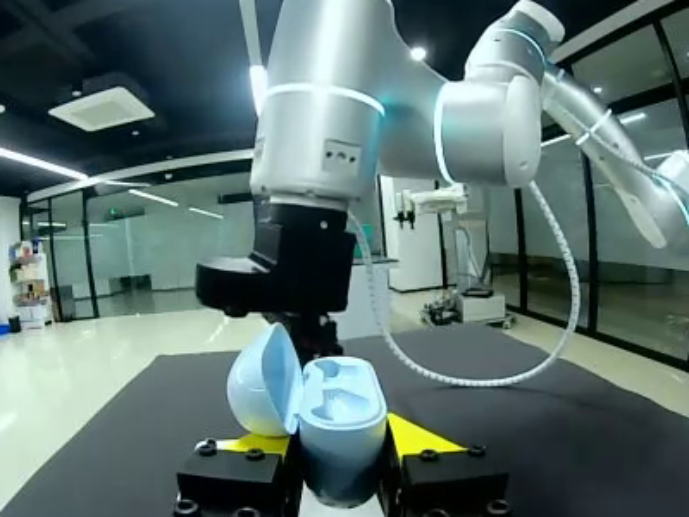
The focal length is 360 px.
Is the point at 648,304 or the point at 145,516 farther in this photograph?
the point at 648,304

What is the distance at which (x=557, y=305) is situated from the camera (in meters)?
2.92

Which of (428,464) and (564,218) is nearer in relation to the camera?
(428,464)

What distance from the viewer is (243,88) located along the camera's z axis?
3274 mm

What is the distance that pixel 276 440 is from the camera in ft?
0.30

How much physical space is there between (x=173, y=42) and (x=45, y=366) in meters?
3.08

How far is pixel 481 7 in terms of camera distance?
212.9cm

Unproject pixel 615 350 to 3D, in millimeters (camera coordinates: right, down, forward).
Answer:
(1983, 641, 2047)

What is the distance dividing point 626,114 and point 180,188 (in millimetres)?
5199

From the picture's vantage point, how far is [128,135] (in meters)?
3.68

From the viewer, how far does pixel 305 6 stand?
222 mm

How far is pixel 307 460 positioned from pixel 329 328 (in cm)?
16.7

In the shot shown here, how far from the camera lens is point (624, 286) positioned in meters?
2.17

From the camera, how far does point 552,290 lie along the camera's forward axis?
9.799 feet

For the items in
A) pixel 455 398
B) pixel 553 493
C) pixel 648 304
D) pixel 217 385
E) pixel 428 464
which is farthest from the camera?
pixel 648 304

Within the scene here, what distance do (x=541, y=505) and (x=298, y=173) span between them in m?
0.29

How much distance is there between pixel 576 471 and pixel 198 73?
3.54m

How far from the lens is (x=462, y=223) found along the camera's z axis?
3369mm

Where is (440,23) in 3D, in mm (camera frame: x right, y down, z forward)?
(743, -1895, 2391)

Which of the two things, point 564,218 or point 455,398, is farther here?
point 564,218

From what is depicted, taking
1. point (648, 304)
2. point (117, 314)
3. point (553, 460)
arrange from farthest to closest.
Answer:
1. point (117, 314)
2. point (648, 304)
3. point (553, 460)

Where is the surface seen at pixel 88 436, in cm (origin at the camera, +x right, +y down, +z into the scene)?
(-32.8, 21.8, 33.4)

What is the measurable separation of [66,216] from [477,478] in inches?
242.85
